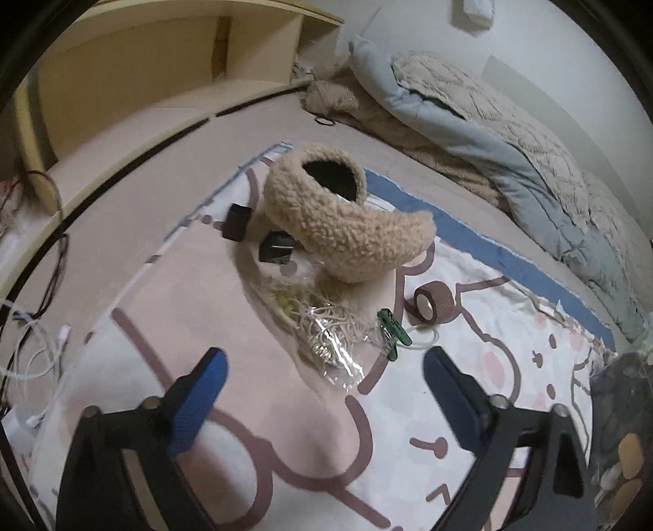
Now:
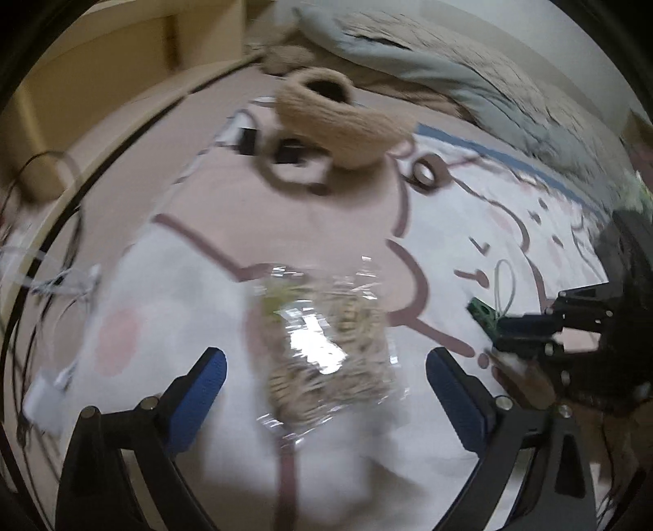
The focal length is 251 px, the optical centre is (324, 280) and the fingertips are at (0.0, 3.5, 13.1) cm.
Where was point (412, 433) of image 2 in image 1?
out of view
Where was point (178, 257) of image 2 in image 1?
[130, 369]
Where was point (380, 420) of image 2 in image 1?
out of view
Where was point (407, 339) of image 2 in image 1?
[325, 506]
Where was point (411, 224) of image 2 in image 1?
[384, 375]
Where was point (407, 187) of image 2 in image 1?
[403, 318]
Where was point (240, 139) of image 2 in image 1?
[226, 217]
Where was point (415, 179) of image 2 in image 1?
[416, 308]
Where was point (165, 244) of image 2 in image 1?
[120, 350]
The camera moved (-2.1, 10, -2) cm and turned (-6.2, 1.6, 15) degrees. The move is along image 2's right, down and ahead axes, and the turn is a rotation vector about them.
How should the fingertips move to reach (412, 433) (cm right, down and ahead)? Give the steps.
In image 1: out of view, so can't triangulate
Estimated depth ≈ 12.6 cm
Right of the camera ≈ 5.3 cm
Down from the camera ≈ 9.4 cm
Offset = (right, down, depth) − fingertips = (5.3, 9.4, 12.6) − (0.0, 3.5, 13.1) = (5.3, 5.9, -0.5) cm
Is that point where the fingertips would close? no
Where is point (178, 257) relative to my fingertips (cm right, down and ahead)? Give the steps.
In image 1: (130, 369)
Lens distortion: too large to triangulate
Estimated depth ≈ 15.7 cm
Right of the camera ≈ -10.4 cm
Down from the camera ≈ -1.7 cm
Offset = (right, down, depth) − fingertips = (-10.4, -1.7, 15.7) − (0.0, 3.5, 13.1) = (-10.4, -5.2, 2.6) cm
Is that point where the fingertips would close? no
